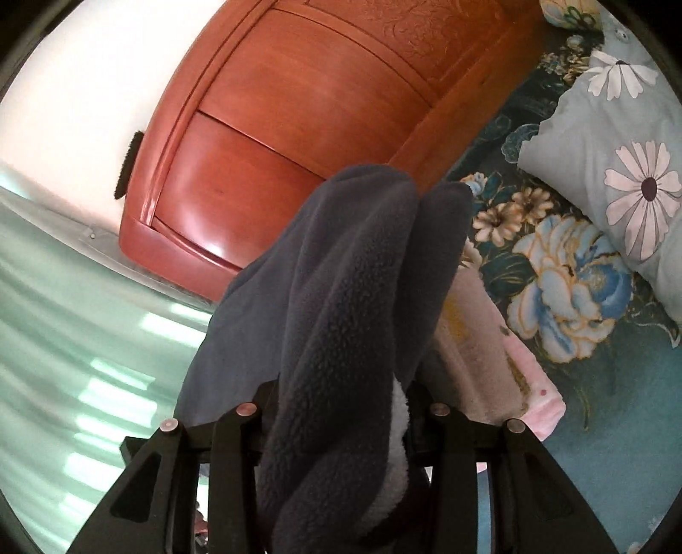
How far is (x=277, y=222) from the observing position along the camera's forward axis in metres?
0.52

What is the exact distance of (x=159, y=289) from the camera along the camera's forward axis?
2.354ft

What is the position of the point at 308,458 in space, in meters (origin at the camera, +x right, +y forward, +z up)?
(-0.009, 0.064, -0.048)

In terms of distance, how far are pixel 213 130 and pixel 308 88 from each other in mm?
197

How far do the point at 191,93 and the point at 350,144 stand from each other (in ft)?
1.12

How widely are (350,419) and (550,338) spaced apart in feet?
1.06

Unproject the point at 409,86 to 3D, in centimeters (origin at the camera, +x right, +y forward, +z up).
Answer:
(13.4, 37.2, 39.0)

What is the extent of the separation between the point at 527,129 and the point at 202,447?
612mm

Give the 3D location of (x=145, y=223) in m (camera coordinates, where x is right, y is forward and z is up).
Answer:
(-0.469, 0.491, 0.162)

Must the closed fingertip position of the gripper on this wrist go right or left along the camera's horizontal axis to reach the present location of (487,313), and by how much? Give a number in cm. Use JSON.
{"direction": "right", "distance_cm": 12.5}

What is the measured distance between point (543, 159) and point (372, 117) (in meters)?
0.31

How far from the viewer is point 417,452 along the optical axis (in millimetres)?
68

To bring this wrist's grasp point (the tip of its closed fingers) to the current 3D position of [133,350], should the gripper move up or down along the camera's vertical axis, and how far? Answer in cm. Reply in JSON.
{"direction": "down", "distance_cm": 22.3}

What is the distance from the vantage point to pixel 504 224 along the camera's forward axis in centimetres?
35.6

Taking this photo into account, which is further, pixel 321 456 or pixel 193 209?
pixel 193 209

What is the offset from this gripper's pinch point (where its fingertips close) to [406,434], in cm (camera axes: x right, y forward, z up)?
(2.2, -5.2, -1.2)

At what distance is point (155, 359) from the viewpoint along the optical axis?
0.91 metres

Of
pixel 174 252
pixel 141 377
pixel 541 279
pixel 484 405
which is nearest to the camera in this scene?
pixel 484 405

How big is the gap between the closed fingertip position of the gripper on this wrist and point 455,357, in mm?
110

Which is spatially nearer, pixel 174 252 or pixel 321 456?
pixel 321 456

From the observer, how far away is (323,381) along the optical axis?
0.07 meters

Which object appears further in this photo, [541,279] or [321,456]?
[541,279]

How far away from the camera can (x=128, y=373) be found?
2.850 feet

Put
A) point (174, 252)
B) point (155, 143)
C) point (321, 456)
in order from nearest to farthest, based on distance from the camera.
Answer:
point (321, 456) → point (155, 143) → point (174, 252)

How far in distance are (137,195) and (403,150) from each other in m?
0.61

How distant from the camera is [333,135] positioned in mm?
423

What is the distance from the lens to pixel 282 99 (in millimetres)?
371
